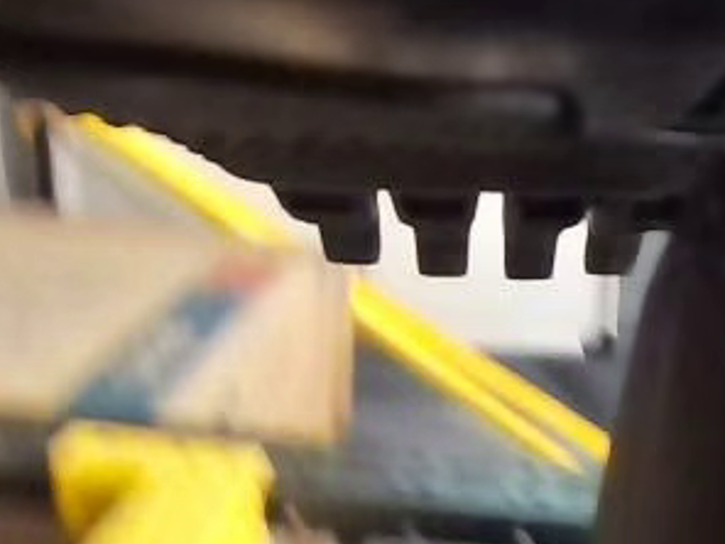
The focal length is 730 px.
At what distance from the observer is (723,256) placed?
0.181 ft

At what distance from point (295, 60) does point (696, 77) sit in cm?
2.8

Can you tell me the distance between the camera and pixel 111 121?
2.64 inches

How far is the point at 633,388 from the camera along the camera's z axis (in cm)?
7.1

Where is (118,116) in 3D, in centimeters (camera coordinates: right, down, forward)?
(-1.9, -1.2, 6.5)

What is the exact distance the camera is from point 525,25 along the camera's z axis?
1.94 inches

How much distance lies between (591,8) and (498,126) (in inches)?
0.50

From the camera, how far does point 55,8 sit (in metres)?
0.056

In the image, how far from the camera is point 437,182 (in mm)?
75

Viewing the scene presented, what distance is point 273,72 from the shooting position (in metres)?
0.056

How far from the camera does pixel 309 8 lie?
0.169 ft

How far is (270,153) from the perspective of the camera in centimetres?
7.1

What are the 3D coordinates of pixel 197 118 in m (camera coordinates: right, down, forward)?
(-0.013, -0.012, 0.064)

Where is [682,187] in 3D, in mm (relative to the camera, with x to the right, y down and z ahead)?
(31, -8, 68)
